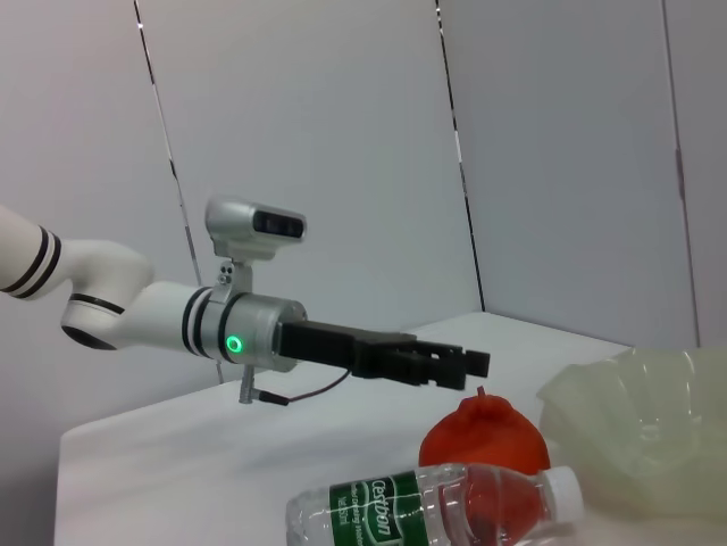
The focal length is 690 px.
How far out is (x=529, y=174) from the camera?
2.824ft

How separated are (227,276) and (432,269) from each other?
1.681 feet

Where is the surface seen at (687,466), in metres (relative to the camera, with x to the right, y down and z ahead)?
(0.178, 0.108, 0.391)

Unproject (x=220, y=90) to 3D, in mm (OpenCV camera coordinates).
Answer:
(-188, -231, 866)

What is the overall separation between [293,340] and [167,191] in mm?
424

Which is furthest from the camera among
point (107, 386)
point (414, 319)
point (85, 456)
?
point (414, 319)

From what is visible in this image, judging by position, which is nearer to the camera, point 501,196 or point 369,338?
point 369,338

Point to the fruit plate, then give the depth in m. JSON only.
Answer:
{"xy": [649, 422], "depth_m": 0.548}

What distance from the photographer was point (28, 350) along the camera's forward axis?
81.3cm

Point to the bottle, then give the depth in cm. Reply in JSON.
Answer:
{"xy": [432, 506], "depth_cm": 37.8}

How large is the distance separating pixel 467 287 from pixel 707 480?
0.66 meters

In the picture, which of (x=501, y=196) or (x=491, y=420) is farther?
(x=501, y=196)

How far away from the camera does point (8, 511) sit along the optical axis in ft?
2.71

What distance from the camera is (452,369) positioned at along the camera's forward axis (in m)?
0.49

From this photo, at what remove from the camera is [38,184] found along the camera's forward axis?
80.8 cm

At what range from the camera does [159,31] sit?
32.72 inches

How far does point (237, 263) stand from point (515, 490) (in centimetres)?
27.5

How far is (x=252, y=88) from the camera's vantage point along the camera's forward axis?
2.888 ft

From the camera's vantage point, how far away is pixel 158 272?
0.88 meters
